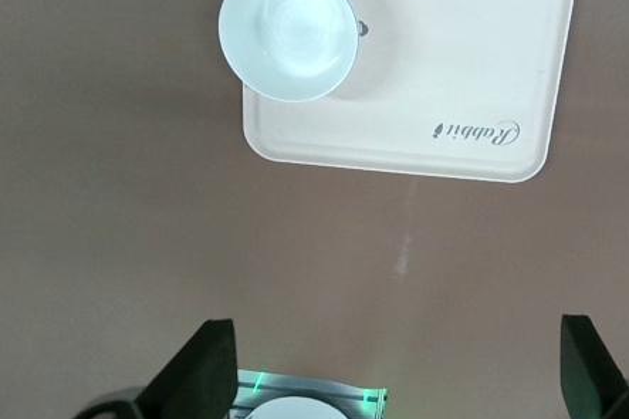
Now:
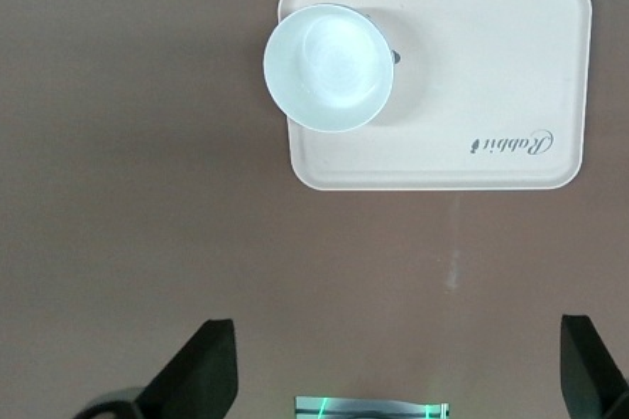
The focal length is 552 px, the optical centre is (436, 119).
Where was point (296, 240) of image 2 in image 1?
[242, 210]
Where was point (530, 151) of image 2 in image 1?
[494, 141]
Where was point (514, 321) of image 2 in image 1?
[461, 313]
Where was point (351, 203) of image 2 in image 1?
[303, 177]
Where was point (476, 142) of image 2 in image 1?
[439, 127]
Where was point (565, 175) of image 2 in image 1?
[528, 170]
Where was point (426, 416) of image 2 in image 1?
[364, 399]
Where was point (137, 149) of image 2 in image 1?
[79, 98]
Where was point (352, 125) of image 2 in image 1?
[309, 96]
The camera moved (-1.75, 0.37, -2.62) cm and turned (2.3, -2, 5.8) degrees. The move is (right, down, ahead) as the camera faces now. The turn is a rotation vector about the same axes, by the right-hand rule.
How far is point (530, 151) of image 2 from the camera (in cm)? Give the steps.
Match in image 1: (494, 141)
Lens distortion: small
Without the rotation = (494, 141) rotated by (-2.3, 2, -5.8) degrees = (517, 156)
Disparity in x = 517 - 530 = -13 px
Pixels from centre = 517 - 436 = 81 px
Depth = (focal length × move right - pixels from centre × move ahead) / disparity = (552 × (-1.75) - 81 × (-2.62)) / (-13) = (-966 - (-212.22)) / (-13) = -753.78 / (-13) = 58.0 cm
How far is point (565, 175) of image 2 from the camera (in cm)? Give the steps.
Match in image 1: (528, 170)
Lens distortion: small
Without the rotation = (528, 170) rotated by (-2.3, 2, -5.8) degrees = (554, 182)
Disparity in x = 554 - 565 = -11 px
Pixels from centre = 554 - 436 = 118 px
Depth = (focal length × move right - pixels from centre × move ahead) / disparity = (552 × (-1.75) - 118 × (-2.62)) / (-11) = (-966 - (-309.16)) / (-11) = -656.84 / (-11) = 59.7 cm
